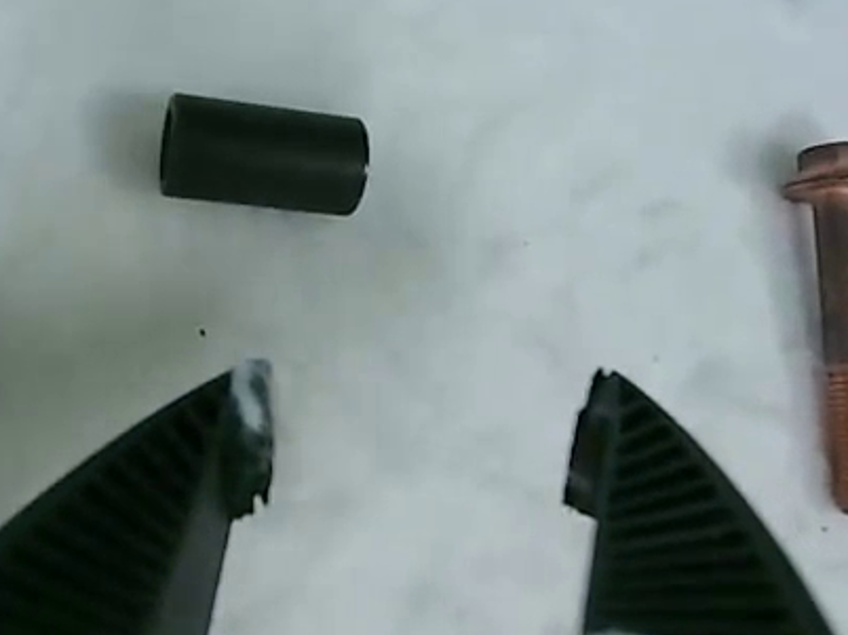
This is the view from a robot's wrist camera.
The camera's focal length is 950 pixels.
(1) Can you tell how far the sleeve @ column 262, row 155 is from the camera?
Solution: 16 centimeters
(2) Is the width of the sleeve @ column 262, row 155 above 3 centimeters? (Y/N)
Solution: N
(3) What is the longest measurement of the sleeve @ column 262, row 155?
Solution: 4 centimeters
